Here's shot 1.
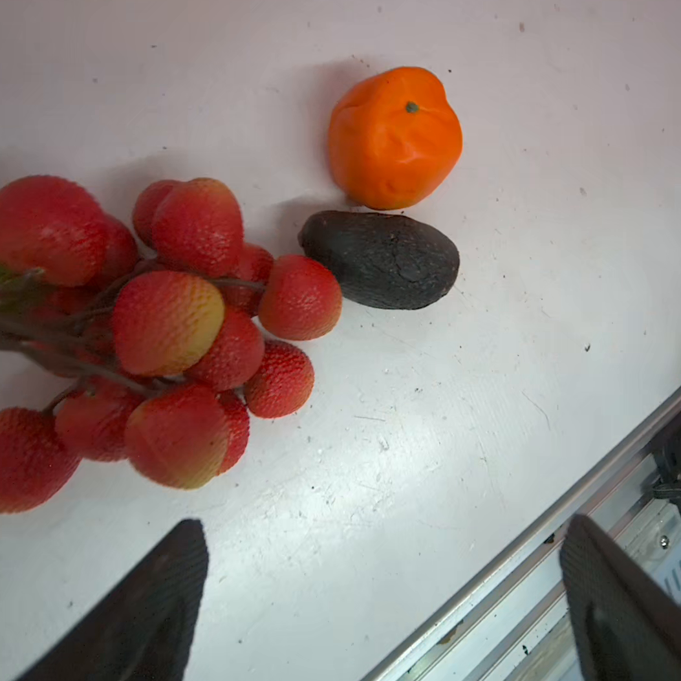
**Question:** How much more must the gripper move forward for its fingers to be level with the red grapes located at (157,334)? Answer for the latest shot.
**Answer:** 70 mm

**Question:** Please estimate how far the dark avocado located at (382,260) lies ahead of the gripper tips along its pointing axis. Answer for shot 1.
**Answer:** 155 mm

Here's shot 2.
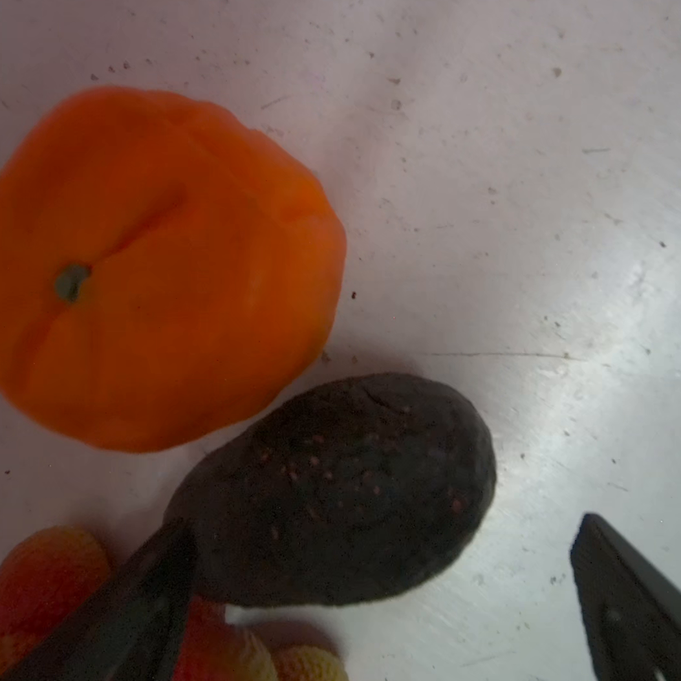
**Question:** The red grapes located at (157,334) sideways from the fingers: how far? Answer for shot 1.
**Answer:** 75 mm left

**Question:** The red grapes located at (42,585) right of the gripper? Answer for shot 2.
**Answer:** no

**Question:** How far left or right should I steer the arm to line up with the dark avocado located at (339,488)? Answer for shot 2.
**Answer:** 7 mm left

